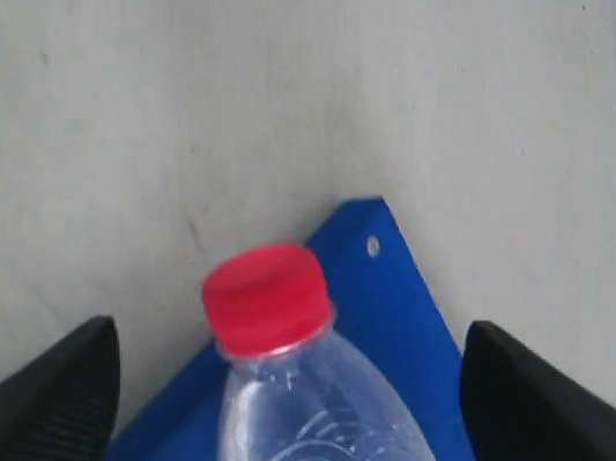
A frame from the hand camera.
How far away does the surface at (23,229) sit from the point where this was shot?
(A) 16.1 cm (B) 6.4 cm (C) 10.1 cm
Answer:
A
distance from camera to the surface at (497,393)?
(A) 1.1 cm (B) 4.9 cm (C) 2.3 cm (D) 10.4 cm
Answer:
D
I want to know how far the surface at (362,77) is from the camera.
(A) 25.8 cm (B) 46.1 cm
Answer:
A
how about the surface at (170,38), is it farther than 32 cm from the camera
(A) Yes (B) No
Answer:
B
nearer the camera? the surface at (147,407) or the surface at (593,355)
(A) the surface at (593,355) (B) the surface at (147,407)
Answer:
B
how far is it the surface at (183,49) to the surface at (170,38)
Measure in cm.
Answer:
0.5 cm
